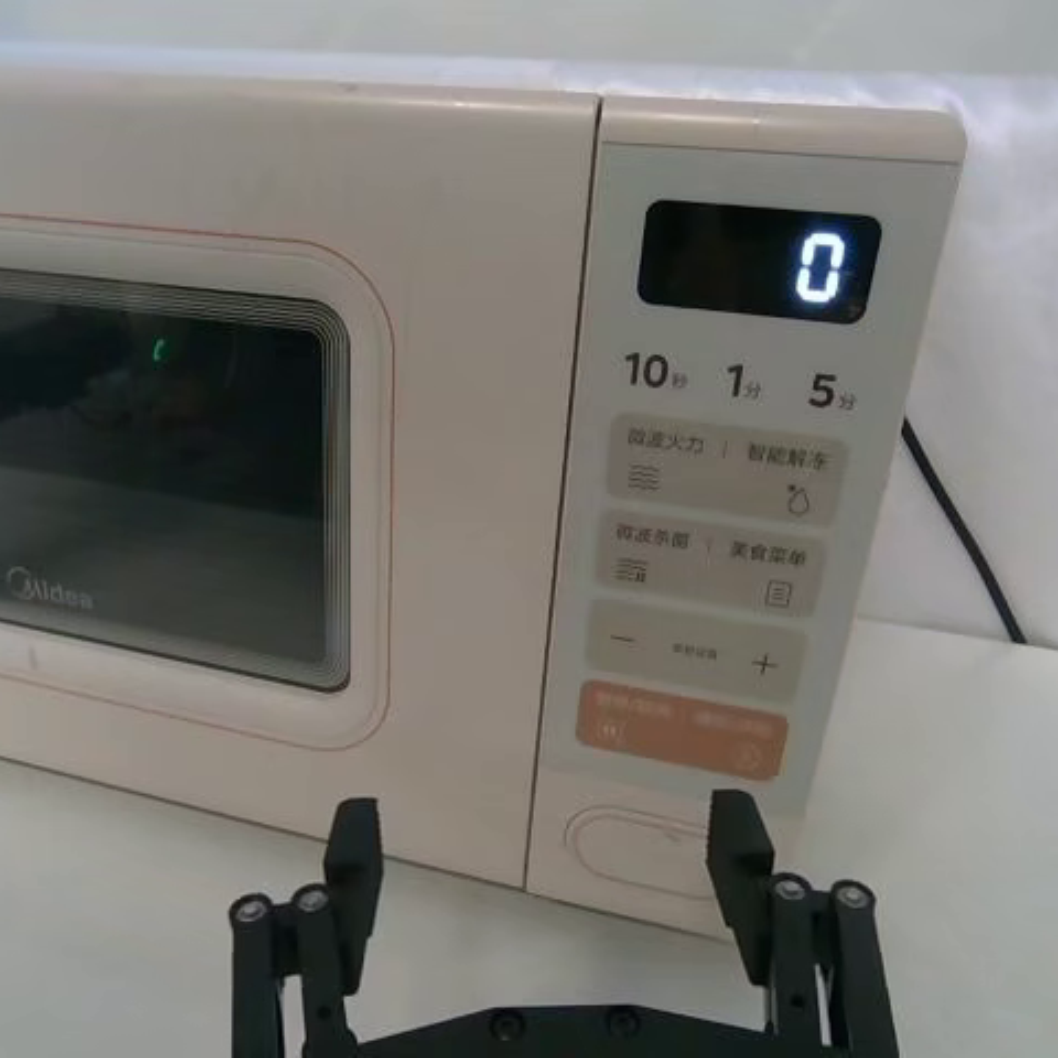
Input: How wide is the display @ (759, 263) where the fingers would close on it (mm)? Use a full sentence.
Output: A gripper closing on the display @ (759, 263) needs an opening of about 23 mm.
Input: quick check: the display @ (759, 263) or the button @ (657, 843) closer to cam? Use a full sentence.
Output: Between the display @ (759, 263) and the button @ (657, 843), the one that comes first in depth is the display.
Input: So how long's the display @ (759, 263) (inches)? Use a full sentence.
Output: The real-world length of the display @ (759, 263) comes to approximately 2.0 in.
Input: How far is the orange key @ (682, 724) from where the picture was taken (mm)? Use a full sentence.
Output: The distance from the camera to the orange key @ (682, 724) is 246 mm.
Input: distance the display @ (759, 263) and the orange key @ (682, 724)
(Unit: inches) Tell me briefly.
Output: Straight-line distance, the display @ (759, 263) to the orange key @ (682, 724): 4.9 in.
